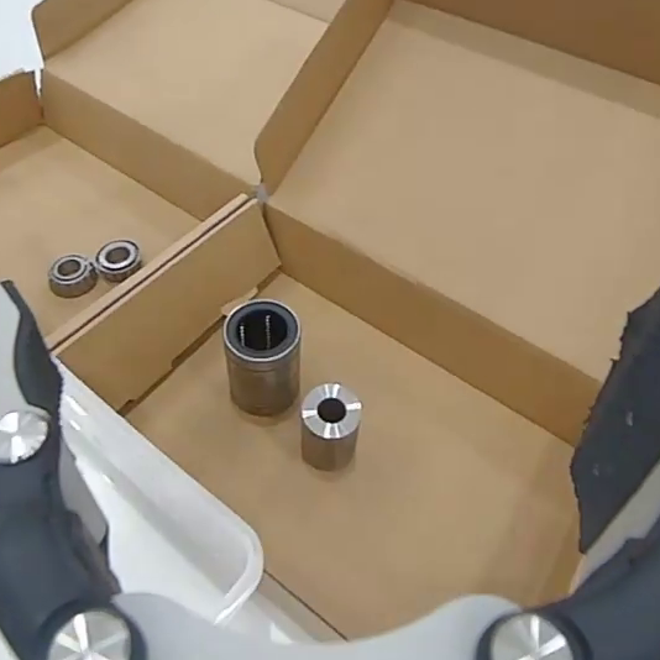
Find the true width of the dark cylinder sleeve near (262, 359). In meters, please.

roughly 0.047 m

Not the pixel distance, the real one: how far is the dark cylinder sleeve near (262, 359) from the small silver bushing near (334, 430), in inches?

roughly 2.5 in

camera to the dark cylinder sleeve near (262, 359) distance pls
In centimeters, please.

roughly 36.9 cm

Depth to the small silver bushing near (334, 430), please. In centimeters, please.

roughly 35.8 cm

